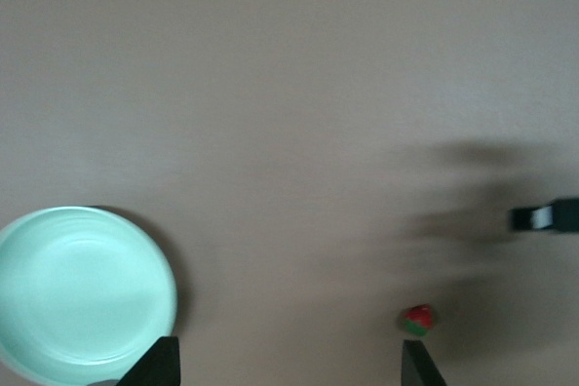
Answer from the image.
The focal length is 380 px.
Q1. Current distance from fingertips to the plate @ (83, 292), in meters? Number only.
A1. 0.351

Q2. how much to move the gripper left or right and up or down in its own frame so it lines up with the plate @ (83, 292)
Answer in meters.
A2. left by 0.246, down by 0.042

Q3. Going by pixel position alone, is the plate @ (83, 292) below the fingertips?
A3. no

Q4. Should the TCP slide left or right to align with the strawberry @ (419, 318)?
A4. right

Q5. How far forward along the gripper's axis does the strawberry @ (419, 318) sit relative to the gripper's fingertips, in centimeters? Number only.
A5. 26.3

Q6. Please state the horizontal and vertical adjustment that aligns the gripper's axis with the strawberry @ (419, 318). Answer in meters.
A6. right by 0.130, down by 0.075

